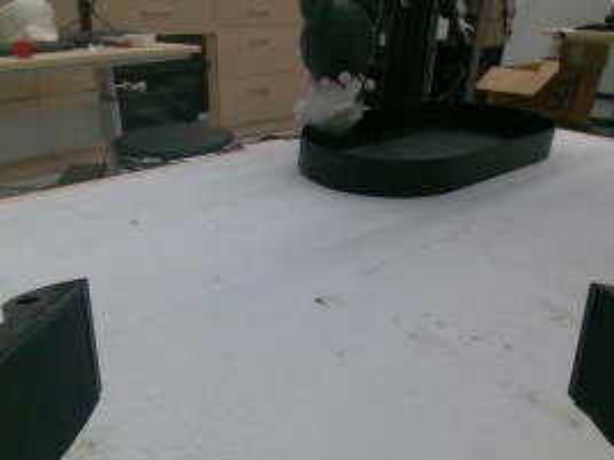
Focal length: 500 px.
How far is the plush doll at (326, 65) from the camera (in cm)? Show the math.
True size ≈ 4.9 cm
Opposite edges: (305, 65), (364, 67)
Apparent size = √((364 - 305)² + (67 - 65)²) = 59 px
Depth = focal length · true size / apparent size = 500 · 4.9 / 59 = 41.5 cm
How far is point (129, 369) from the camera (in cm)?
20.5
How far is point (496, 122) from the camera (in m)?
0.571
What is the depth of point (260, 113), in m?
2.908
